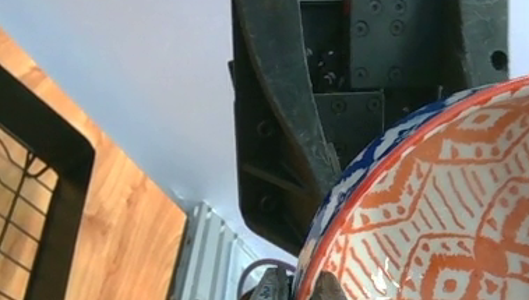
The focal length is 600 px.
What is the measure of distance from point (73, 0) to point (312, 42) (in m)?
0.598

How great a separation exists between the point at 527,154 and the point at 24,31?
0.739 metres

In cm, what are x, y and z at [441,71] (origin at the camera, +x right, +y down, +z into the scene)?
(7.1, -3.1, 24.1)

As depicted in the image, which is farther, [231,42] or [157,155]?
[157,155]

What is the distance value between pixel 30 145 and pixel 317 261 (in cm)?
51.6

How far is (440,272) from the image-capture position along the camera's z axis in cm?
17.7

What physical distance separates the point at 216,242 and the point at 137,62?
0.263 metres

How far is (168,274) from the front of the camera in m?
0.696

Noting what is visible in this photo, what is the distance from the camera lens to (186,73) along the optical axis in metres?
0.806

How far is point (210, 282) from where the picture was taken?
75.8 cm

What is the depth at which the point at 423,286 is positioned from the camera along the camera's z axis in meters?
0.176

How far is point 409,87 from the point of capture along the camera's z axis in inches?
9.57

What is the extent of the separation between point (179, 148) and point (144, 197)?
0.118 m

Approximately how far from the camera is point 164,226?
2.474ft

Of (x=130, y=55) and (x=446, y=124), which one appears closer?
(x=446, y=124)

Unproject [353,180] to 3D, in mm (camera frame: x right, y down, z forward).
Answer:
(20, 7, 131)

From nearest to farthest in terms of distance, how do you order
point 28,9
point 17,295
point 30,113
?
1. point 17,295
2. point 30,113
3. point 28,9

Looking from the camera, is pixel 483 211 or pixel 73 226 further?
pixel 73 226

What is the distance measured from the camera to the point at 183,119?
32.90 inches

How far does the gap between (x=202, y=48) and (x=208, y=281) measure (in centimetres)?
29.6

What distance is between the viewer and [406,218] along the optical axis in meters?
0.170

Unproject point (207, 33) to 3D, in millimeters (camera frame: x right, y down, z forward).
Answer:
(-70, -144, 783)

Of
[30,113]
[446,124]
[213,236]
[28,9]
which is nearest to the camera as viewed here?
[446,124]
